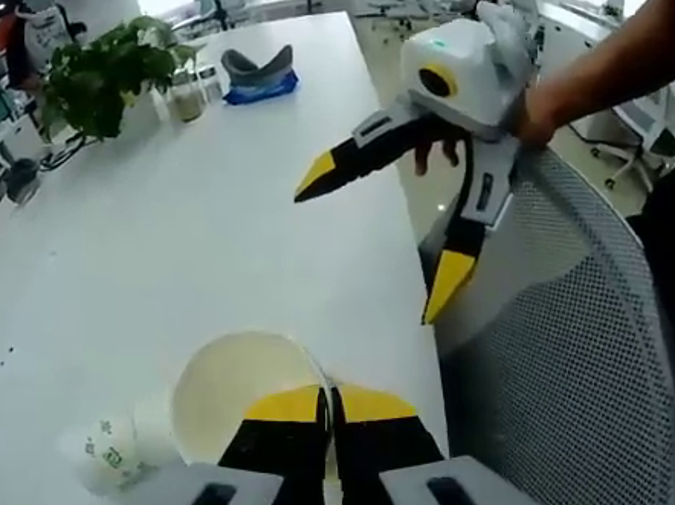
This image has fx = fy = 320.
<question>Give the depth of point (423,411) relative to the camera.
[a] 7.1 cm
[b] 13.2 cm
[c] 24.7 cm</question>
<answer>[c]</answer>
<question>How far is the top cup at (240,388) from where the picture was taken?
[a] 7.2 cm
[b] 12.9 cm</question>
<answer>[b]</answer>
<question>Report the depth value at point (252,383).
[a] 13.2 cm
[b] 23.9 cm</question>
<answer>[a]</answer>
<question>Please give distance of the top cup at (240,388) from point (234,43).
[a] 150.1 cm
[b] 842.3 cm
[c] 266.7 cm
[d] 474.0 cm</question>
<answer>[a]</answer>
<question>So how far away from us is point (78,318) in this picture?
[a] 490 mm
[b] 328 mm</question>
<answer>[b]</answer>
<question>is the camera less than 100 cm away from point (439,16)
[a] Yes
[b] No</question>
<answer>[b]</answer>
